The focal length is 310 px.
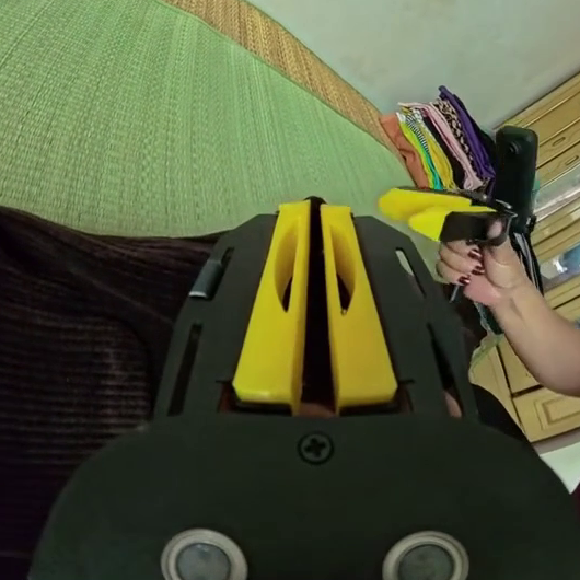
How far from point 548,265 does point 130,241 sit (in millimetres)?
3433

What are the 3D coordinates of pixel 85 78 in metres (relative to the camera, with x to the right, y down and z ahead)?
(-0.411, -0.374, 0.422)

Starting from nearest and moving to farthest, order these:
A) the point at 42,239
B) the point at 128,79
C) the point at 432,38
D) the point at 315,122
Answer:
the point at 42,239 < the point at 128,79 < the point at 315,122 < the point at 432,38

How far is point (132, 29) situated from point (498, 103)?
122.91 inches

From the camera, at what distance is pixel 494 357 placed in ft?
8.55

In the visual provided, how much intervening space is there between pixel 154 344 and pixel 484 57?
267.6 cm

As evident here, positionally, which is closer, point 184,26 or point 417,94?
point 184,26

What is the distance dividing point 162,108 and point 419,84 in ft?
6.73

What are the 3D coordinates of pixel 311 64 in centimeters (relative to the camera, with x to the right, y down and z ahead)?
(9.3, -112.7, 126.5)

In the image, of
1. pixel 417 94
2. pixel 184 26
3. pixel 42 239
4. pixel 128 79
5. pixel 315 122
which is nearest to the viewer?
pixel 42 239

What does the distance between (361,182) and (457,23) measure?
4.772 feet

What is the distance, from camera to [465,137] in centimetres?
150.2

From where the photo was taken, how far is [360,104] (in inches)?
63.31

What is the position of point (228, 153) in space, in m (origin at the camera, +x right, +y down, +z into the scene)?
(-0.148, -0.307, 0.653)

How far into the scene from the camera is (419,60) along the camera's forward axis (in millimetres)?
1542

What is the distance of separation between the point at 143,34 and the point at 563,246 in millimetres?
3544

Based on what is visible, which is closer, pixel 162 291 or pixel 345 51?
pixel 162 291

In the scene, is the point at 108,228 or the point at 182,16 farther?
the point at 182,16

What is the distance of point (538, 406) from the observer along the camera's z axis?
2.29 meters

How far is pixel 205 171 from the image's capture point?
58.7 cm

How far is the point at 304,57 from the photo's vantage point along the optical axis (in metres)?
1.22

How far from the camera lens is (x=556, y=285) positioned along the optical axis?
2345 mm

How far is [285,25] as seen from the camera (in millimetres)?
1184
